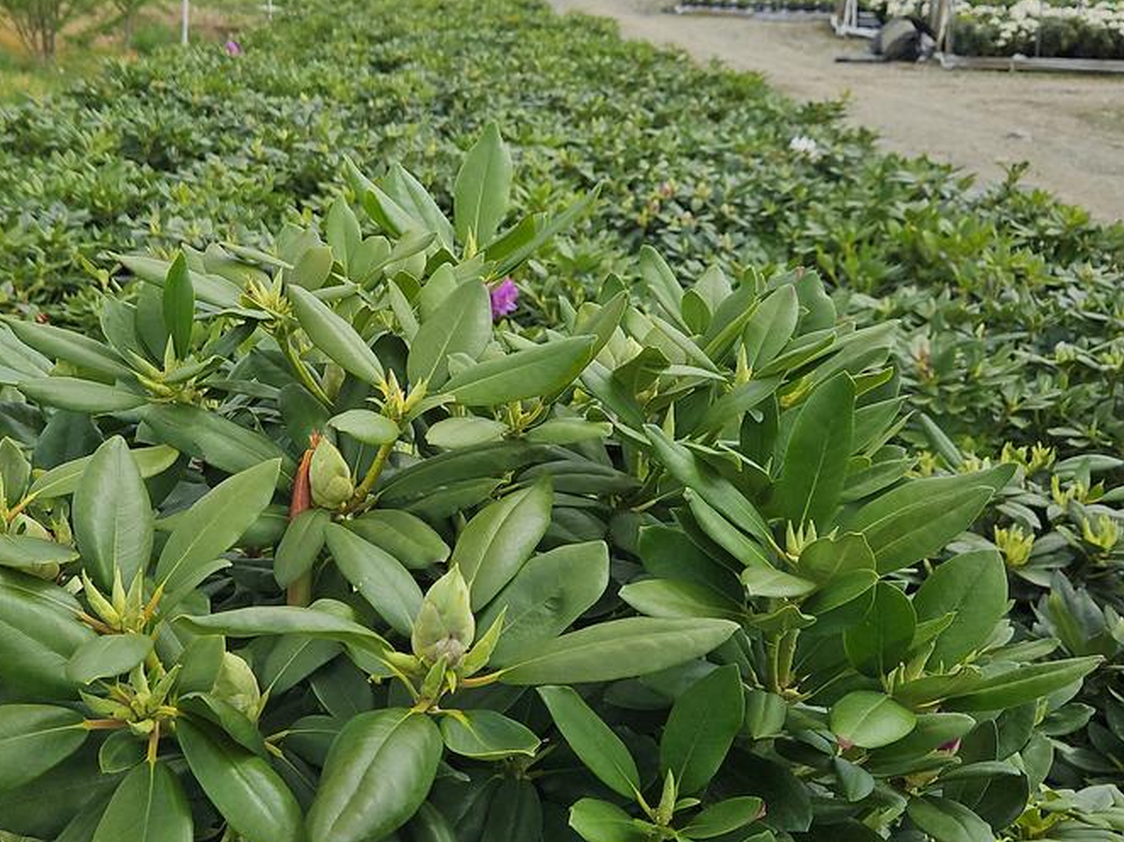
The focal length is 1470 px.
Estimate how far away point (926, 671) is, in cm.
62.3
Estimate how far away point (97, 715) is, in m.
0.587
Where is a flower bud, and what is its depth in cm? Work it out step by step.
Location: (443, 620)
Edge pixels: (433, 662), (454, 564)
Apparent size = √((454 − 433)² + (662 − 564)²) = 100 px
Real size ≈ 4.0 cm
Distance = focal length × real size ÷ apparent size = 1470 × 4.0 ÷ 100 = 58.8 cm
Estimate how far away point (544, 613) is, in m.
0.606
